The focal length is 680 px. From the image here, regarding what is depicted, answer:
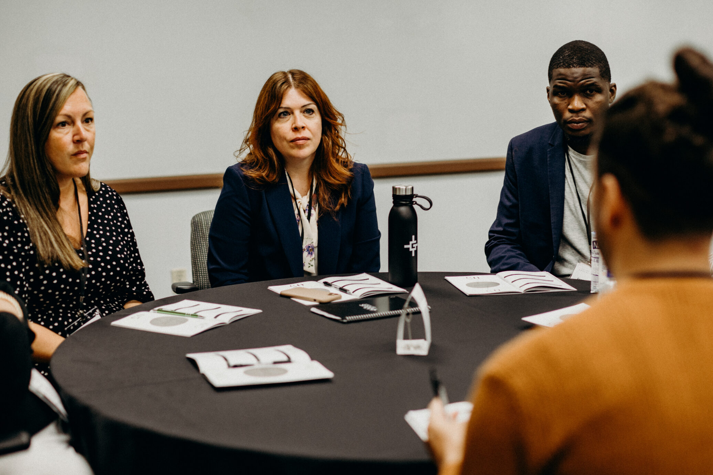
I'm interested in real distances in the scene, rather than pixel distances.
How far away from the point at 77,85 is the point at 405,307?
1.52 metres

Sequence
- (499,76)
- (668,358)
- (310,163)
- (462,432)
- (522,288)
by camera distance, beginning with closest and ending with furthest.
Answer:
(668,358) < (462,432) < (522,288) < (310,163) < (499,76)

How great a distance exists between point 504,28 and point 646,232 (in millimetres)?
3635

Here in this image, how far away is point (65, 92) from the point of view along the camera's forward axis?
2253 mm

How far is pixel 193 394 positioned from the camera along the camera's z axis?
126 centimetres

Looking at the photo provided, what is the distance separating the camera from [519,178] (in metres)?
2.72

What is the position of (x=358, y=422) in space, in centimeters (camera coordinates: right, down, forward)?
(0, 31, 114)

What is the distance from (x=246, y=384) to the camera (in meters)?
1.29

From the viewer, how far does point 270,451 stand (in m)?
1.04

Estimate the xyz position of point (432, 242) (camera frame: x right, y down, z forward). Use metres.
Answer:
(0.47, 0.03, 4.18)

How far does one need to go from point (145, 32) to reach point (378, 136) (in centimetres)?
137

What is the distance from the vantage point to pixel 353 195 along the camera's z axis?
2614mm

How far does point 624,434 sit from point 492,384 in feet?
0.43

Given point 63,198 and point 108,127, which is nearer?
point 63,198

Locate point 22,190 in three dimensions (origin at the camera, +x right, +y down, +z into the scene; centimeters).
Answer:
(-106, -15, 220)

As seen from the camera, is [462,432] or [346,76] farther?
[346,76]

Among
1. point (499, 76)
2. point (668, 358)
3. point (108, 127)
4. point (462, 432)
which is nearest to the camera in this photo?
point (668, 358)

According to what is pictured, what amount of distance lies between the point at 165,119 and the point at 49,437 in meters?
2.35

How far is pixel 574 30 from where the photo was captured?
164 inches

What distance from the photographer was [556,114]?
2.69m

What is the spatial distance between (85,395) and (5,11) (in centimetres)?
264

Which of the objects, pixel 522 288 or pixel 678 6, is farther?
pixel 678 6

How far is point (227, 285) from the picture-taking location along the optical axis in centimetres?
232
